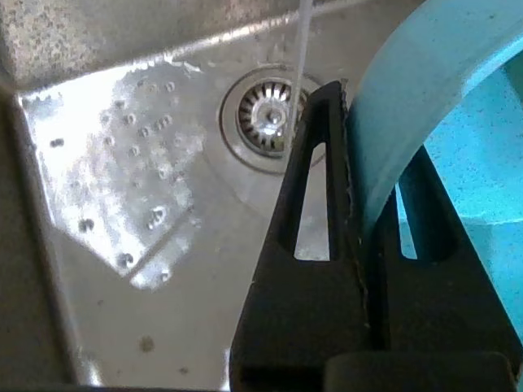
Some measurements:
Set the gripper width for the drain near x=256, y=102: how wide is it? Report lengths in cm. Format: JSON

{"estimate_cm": 6.5}

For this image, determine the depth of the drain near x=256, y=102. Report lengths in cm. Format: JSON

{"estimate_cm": 52.2}

